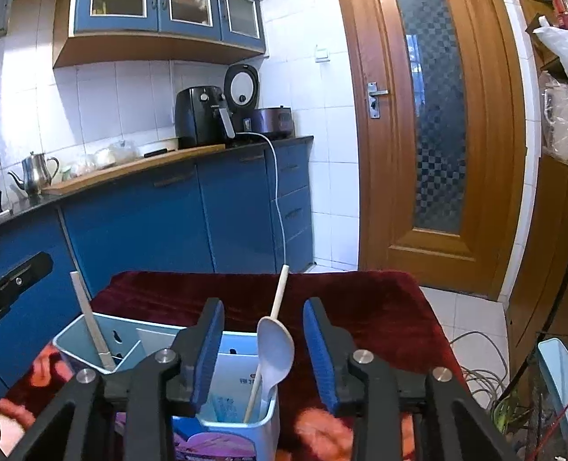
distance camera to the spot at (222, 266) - 40.5 inches
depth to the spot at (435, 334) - 11.3 inches
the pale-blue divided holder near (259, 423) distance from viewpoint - 5.8 inches
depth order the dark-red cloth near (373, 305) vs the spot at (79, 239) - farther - The spot at (79, 239)
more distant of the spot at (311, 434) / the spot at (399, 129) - The spot at (399, 129)
